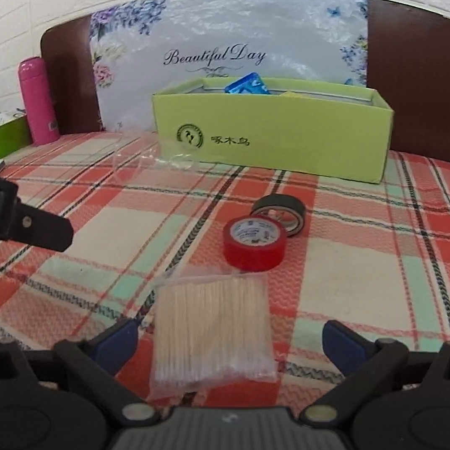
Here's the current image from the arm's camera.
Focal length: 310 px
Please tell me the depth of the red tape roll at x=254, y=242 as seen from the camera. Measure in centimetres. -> 21 centimetres
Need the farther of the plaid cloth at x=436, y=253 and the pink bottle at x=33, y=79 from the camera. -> the pink bottle
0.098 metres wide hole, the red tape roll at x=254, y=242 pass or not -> yes
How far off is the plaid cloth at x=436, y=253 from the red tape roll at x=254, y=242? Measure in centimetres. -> 16 centimetres
